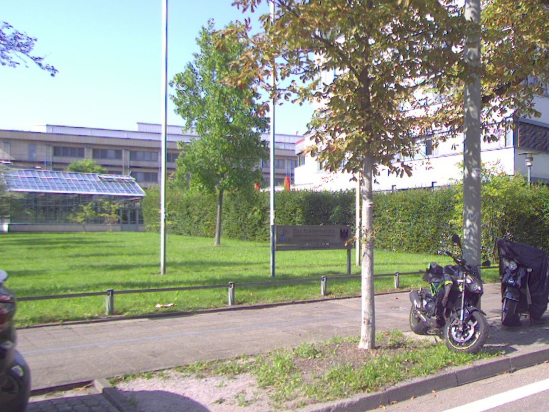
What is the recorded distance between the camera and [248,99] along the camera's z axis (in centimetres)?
611

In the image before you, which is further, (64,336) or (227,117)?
(227,117)

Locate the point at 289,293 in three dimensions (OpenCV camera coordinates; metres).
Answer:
(0.31, 1.66, 11.00)

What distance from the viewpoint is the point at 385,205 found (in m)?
27.4

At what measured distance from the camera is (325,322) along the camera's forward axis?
859cm

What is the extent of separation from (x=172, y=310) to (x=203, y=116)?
21584 millimetres

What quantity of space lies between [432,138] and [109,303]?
865 cm

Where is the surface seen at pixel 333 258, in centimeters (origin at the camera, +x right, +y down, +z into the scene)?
(225, 190, 2094)

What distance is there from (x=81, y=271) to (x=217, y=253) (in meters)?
8.50

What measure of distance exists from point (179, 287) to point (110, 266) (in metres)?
6.52

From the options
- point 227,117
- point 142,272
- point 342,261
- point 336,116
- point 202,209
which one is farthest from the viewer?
point 202,209

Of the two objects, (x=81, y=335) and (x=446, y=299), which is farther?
(x=81, y=335)

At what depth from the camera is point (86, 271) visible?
50.7 ft

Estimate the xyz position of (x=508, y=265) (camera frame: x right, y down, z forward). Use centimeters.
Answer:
(373, 91, 850)

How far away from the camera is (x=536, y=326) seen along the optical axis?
8.17 meters

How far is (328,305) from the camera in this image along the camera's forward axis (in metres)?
10.2

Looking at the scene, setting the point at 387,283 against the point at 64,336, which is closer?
the point at 64,336

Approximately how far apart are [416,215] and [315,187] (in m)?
8.62

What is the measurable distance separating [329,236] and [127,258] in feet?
28.9

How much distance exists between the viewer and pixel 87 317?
28.8 ft

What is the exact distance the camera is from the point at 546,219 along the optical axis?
66.5 feet

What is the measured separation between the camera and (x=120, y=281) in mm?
12847

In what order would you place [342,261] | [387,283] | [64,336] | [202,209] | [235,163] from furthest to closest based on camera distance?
[202,209], [235,163], [342,261], [387,283], [64,336]
